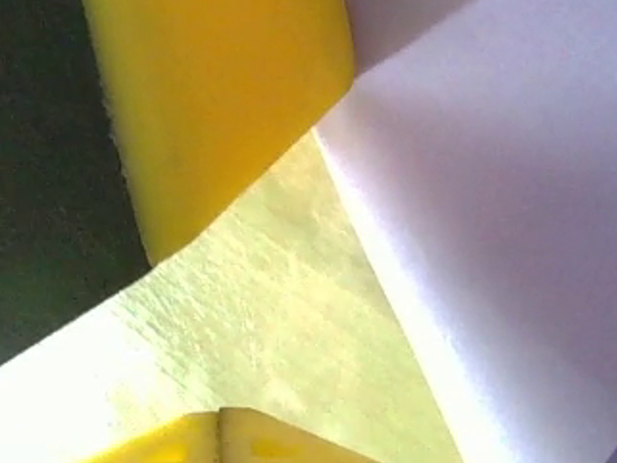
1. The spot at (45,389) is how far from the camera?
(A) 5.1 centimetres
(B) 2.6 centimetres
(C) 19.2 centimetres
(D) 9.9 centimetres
(C)
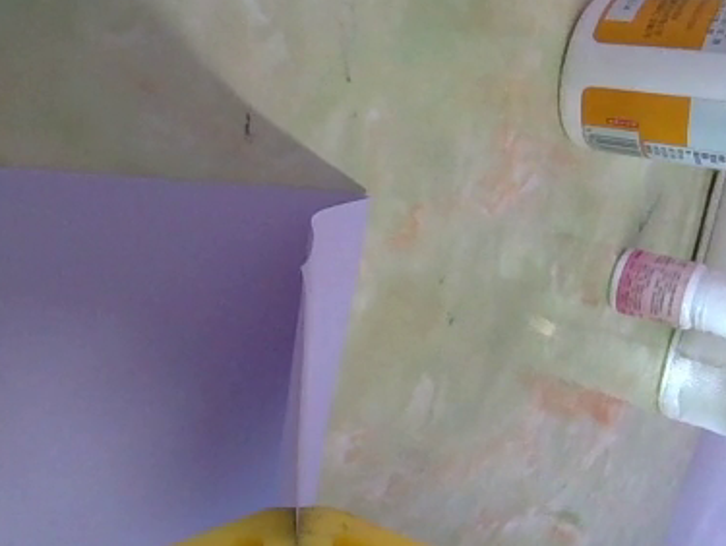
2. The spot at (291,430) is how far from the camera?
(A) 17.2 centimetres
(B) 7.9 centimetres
(A)
